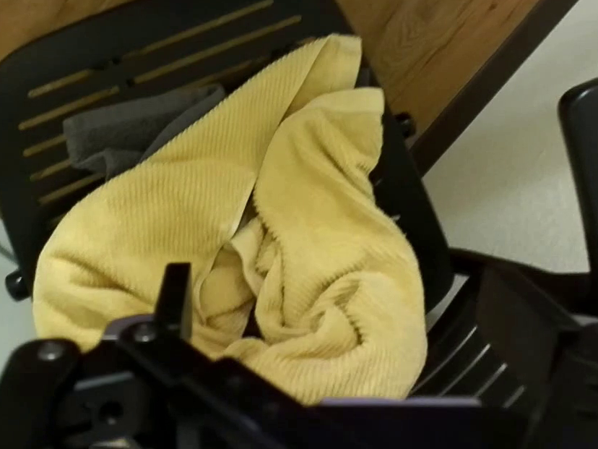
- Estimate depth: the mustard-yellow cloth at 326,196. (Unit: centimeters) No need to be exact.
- 58 cm
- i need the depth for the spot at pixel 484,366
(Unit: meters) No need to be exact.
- 0.53 m
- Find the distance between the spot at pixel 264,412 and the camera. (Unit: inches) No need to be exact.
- 3 in
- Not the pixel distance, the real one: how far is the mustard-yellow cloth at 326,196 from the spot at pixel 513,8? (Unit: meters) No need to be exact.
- 0.87 m
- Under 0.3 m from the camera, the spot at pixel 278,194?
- no
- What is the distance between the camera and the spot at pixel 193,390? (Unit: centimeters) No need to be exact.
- 9 cm
